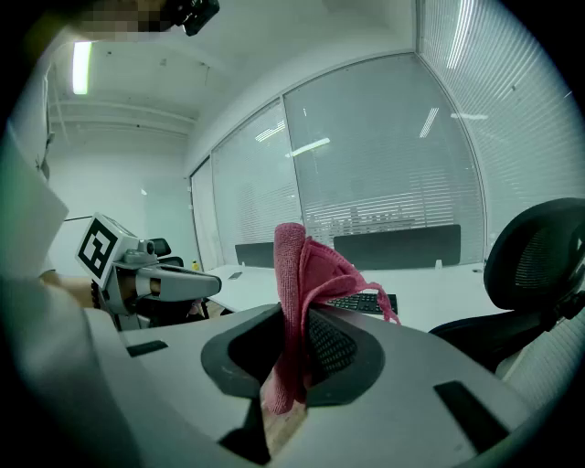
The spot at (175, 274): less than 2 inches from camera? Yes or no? no
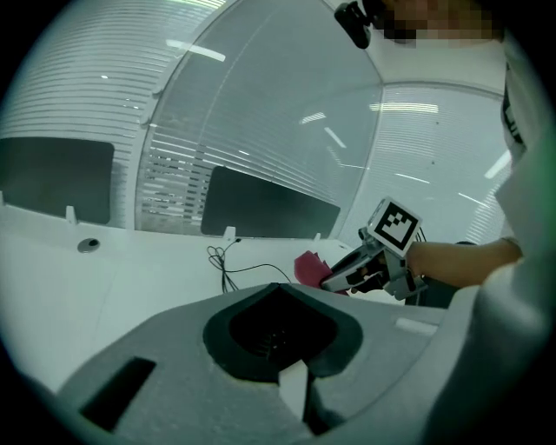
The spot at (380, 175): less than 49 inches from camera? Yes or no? yes
